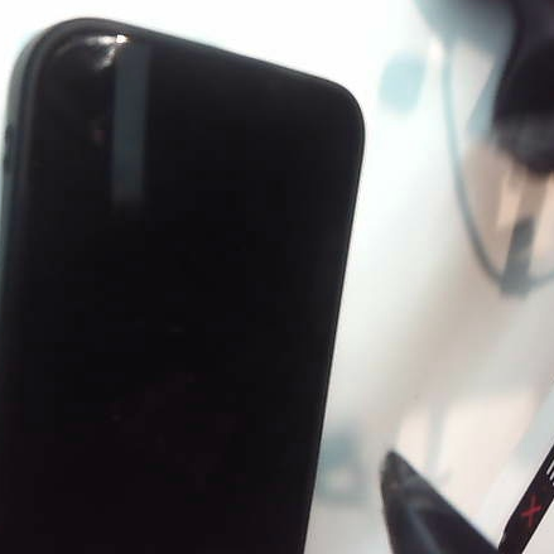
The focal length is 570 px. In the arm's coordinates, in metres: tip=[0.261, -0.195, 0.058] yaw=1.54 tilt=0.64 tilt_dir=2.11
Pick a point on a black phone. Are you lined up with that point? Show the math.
Black phone: at (182, 174)
Going straight down, the gripper lands at: (104, 418)
Offset right in the picture ≈ 0.017 m
Offset up in the picture ≈ 0.049 m
Picture right, in the arm's axes = (cos(yaw), sin(yaw)) = (cos(1.54), sin(1.54)) = (0.031, 1.000)
Picture up, in the arm's axes = (-sin(yaw), cos(yaw)) = (-1.000, 0.031)
Move = offset right × picture right + offset up × picture up = 0.017 × (0.031, 1.000) + 0.049 × (-1.000, 0.031) = (-0.048, 0.019) m
New position = tip + move = (0.261, -0.195) + (-0.048, 0.019) = (0.213, -0.176) m
Length of the move = √((-0.048)² + 0.019²) = 0.052 m
Lined up (within 0.02 m)? 0.052 ≥ 0.02, so no
